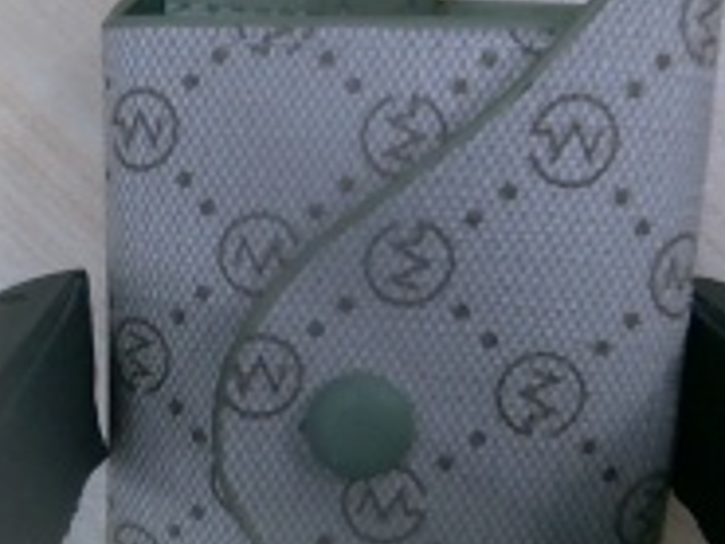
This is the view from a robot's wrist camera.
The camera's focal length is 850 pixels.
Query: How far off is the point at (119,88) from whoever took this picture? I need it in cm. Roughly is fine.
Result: Roughly 9cm
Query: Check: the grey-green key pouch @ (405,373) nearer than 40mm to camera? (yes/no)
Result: No
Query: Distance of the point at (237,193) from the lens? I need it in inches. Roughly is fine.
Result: Roughly 3in
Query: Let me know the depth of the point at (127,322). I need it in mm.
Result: Roughly 91mm
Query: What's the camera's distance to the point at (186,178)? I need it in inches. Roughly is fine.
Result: Roughly 3in
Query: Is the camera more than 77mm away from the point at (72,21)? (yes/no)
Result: Yes
